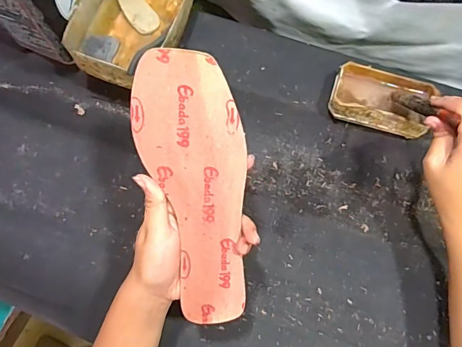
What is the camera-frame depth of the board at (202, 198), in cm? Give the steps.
Edge pixels: (158, 48), (235, 319)
Physical span across the line of sight ≈ 23.7 cm
Span in the image = √((235 − 158)² + (319 − 48)²) = 282 px
Focal length ≈ 400 px
Distance from the camera = focal length × physical span ÷ span in the image = 400 × 23.7 ÷ 282 = 33.6 cm
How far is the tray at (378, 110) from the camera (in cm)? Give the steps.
Edge pixels: (328, 100), (428, 128)
Physical span across the line of sight ≈ 13.5 cm
Span in the image = √((428 − 328)² + (128 − 100)²) = 104 px
Distance from the camera = focal length × physical span ÷ span in the image = 400 × 13.5 ÷ 104 = 51.9 cm
